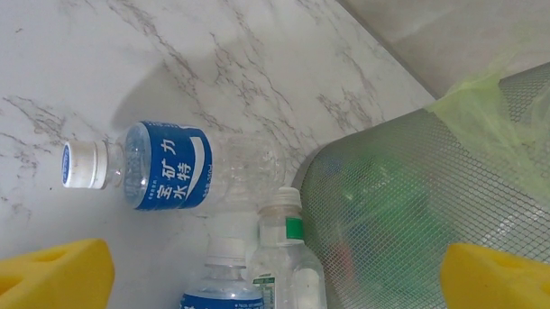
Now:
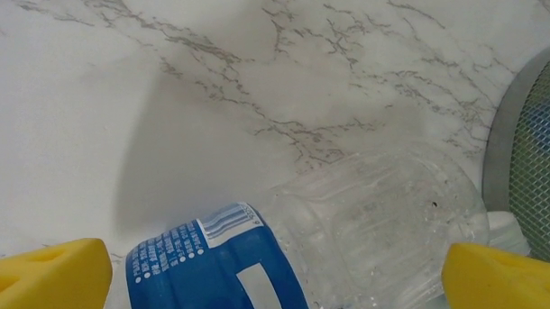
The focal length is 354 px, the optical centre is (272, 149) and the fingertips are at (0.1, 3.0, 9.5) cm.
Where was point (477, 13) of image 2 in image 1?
[308, 111]
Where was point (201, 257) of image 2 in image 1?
[177, 129]
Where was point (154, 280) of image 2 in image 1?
[157, 127]
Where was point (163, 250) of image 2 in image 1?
[159, 122]
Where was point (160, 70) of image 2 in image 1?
[160, 64]
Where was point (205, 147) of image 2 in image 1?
[168, 107]
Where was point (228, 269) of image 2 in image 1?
[187, 134]
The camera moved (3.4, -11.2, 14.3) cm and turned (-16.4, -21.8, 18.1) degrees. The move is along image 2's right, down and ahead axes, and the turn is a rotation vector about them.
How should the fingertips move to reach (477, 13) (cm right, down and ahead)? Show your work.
Match in image 1: (308, 111)
Lens distortion: small
Without the rotation = (308, 111) rotated by (16.4, 21.8, -18.1) degrees = (430, -45)
Parallax in y = -45 - 13 = -58 px
Pixels from centre = -45 - 149 = -194 px
Depth = (focal length * move down - pixels from centre * move ahead) / parallax = (354 * (-11.2) - (-194) * 14.3) / (-58) = (-3964.8 - (-2774.2)) / (-58) = -1190.6 / (-58) = 20.5 cm
Right of the camera ≈ 12.0 cm
Down from the camera ≈ -8.0 cm
Offset = (right, down, depth) - fingertips = (12.0, -8.0, 20.5) - (0.1, 3.0, 9.5) = (11.9, -11.0, 11.0) cm
Would the fingertips close on that exact spot? no
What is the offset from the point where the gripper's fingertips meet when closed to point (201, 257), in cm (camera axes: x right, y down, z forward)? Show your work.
Match in image 1: (177, 129)
Lens distortion: small
Without the rotation = (177, 129) rotated by (16.4, 21.8, -18.1) degrees = (293, 36)
Parallax in y = 36 - 257 = -221 px
Pixels from centre = 36 - 149 = -113 px
Depth = (focal length * move down - pixels from centre * move ahead) / parallax = (354 * (-11.2) - (-113) * 14.3) / (-221) = (-3964.8 - (-1615.9)) / (-221) = -2348.9 / (-221) = 10.6 cm
Right of the camera = (x - centre x) * depth / focal length = (201 - 272) * 10.6 / 354 = -2.1 cm
Down from the camera = (y - centre y) * depth / focal length = (257 - 149) * 10.6 / 354 = 3.2 cm
Offset = (right, down, depth) - fingertips = (-2.1, 3.2, 10.6) - (0.1, 3.0, 9.5) = (-2.2, 0.2, 1.1) cm
Would the fingertips close on that exact spot? maybe
